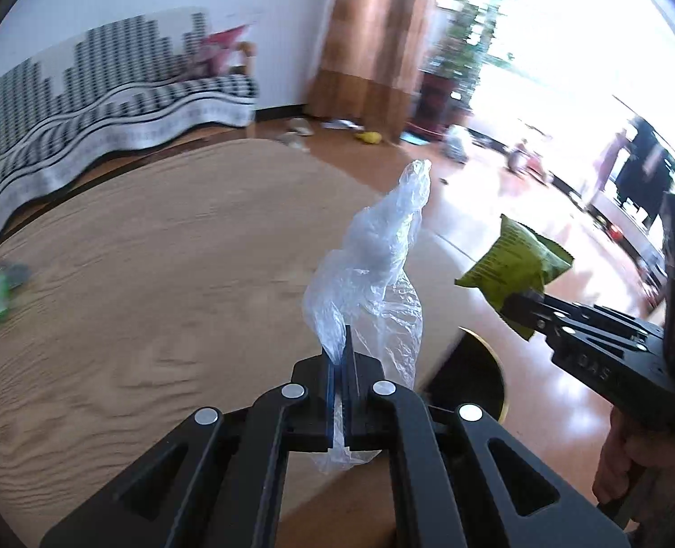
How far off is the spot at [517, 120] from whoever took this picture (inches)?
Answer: 72.8in
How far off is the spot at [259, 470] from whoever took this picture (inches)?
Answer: 1.8in
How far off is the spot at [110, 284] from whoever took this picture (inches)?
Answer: 8.5in
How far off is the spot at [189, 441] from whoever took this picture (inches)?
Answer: 2.1in
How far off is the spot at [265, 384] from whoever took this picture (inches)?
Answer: 7.5in
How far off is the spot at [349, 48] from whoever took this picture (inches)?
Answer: 60.3in
